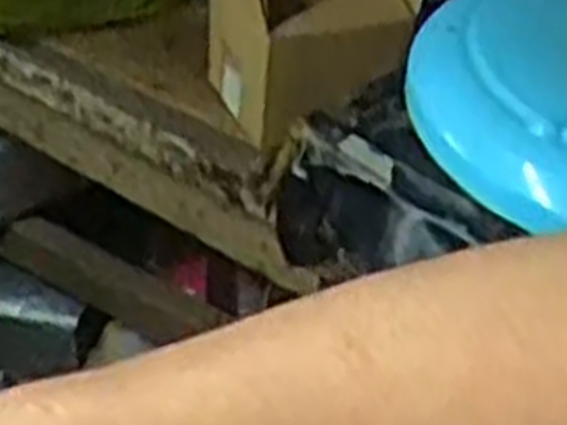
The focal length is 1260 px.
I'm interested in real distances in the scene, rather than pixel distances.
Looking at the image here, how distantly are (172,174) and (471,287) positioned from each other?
80.8 cm

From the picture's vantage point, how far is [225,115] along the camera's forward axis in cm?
106.8

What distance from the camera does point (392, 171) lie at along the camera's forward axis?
0.70 metres

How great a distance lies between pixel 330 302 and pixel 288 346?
0.02m

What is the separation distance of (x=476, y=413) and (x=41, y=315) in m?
1.12

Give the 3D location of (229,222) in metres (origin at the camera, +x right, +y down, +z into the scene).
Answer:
(-0.046, 0.008, 1.068)

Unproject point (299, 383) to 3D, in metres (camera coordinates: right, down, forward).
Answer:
(0.004, 0.041, 0.305)

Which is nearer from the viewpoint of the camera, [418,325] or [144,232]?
[418,325]

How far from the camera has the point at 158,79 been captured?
109.8 cm

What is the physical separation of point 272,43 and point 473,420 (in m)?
0.71

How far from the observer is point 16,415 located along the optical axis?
31.7cm

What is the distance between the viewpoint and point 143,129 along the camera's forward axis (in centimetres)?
111.4

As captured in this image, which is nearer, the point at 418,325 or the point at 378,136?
the point at 418,325

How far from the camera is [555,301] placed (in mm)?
299

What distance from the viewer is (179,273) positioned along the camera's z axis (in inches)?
51.41

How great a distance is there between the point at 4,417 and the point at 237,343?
6.1cm

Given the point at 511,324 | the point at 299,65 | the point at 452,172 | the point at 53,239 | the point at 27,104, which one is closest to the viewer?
the point at 511,324

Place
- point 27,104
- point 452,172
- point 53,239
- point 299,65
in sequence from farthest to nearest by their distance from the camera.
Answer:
point 53,239 > point 27,104 > point 299,65 > point 452,172

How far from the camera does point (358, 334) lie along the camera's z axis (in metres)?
0.31

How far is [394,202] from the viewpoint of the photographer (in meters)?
0.70

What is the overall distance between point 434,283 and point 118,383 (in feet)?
0.27

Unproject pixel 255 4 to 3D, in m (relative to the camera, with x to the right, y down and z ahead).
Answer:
(-0.022, -0.163, 0.984)

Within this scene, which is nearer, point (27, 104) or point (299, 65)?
point (299, 65)
